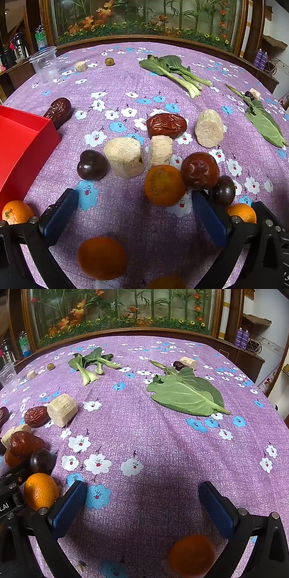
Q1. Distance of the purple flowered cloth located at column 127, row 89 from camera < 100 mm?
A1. Nope

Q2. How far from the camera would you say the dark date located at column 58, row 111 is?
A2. About 148 mm

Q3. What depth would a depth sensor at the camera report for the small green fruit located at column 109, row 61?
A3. About 286 mm

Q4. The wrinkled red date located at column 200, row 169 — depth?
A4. About 84 mm

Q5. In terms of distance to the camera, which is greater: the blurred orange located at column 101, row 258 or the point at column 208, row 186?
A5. The point at column 208, row 186

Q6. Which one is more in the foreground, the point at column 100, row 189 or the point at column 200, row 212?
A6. The point at column 200, row 212

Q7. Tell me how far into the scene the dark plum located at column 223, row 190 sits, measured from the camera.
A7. About 93 mm

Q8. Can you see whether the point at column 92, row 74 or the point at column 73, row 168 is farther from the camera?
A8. The point at column 92, row 74

